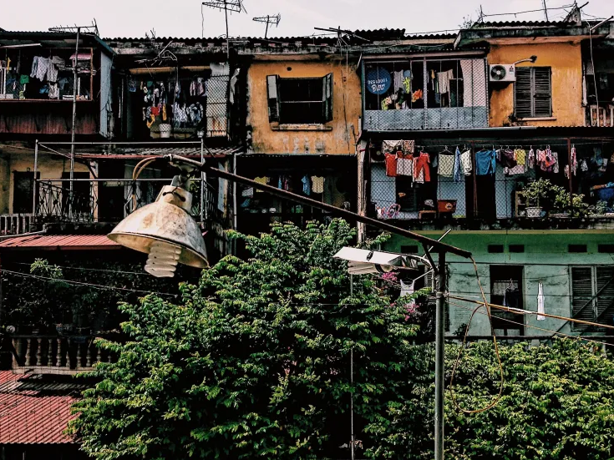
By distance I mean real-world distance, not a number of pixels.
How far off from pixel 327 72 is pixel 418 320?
9203mm

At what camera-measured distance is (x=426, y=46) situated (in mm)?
20341

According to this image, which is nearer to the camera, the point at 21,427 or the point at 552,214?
the point at 21,427

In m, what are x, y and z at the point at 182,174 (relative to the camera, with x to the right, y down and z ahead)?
(-0.90, -0.40, 4.58)

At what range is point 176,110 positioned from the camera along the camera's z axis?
20.8 meters

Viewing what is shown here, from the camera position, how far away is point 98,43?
1965cm

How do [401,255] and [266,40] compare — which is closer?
[401,255]

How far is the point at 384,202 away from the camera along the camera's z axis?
19.7 meters

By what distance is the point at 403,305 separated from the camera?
1348 cm

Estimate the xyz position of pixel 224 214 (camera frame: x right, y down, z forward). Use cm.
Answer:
(-265, -51, 2035)

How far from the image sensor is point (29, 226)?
19800 mm

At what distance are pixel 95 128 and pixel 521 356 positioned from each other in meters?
14.2

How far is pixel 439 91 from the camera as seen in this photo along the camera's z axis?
20.0 metres

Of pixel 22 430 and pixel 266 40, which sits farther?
pixel 266 40

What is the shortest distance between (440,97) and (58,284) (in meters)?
12.6

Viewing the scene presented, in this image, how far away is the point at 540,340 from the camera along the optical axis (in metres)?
16.1

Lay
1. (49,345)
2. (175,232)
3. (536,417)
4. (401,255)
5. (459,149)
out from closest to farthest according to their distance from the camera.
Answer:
(175,232), (401,255), (536,417), (49,345), (459,149)

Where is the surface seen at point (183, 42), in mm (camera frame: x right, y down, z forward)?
(-4089, -6188, 20971)

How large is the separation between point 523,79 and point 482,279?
6.82 m

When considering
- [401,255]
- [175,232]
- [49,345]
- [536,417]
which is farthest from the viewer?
[49,345]

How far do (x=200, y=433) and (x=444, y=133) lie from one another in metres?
11.2

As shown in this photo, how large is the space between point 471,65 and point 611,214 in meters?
6.08

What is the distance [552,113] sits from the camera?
20.4 m
